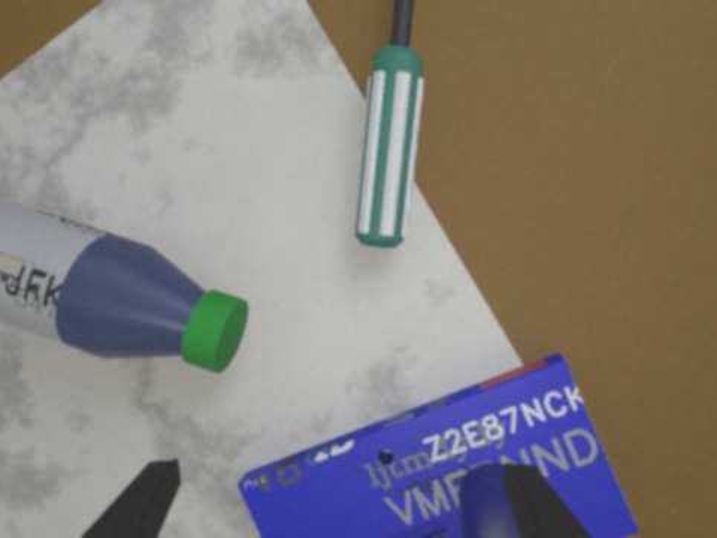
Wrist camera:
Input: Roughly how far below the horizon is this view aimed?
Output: About 81°.
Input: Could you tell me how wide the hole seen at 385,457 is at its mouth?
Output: About 0.7 centimeters.
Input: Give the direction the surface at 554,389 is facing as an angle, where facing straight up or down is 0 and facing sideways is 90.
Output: About 0°.
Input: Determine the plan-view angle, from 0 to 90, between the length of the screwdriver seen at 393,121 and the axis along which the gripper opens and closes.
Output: About 85°.
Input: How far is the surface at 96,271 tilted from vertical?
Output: About 56°.
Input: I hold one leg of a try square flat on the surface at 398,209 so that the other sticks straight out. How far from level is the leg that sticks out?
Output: About 39°.
